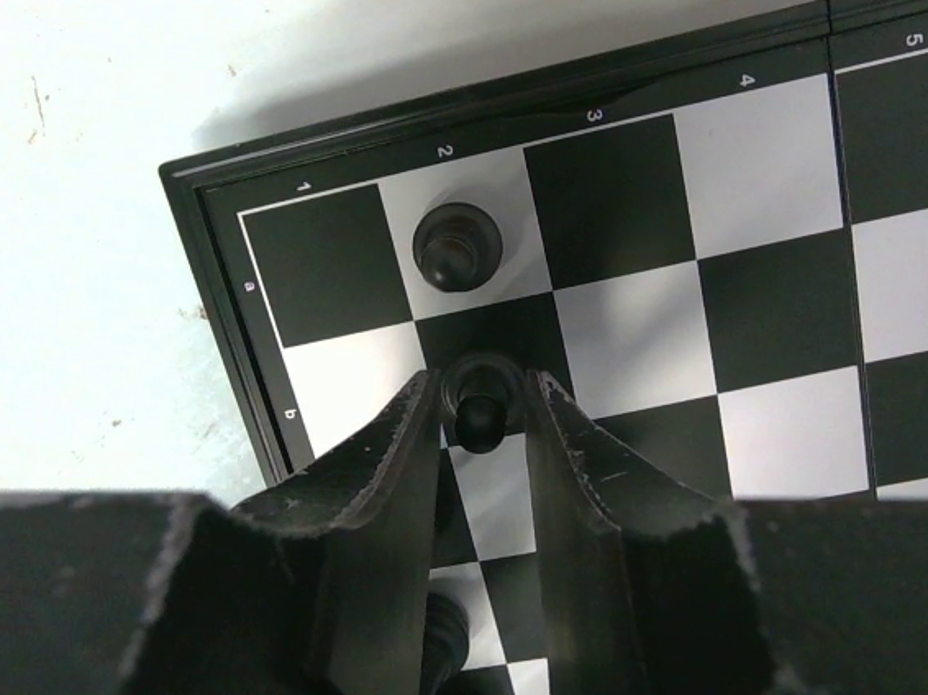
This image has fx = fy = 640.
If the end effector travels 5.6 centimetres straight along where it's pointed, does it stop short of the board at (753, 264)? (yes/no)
no
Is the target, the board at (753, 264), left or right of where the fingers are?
right
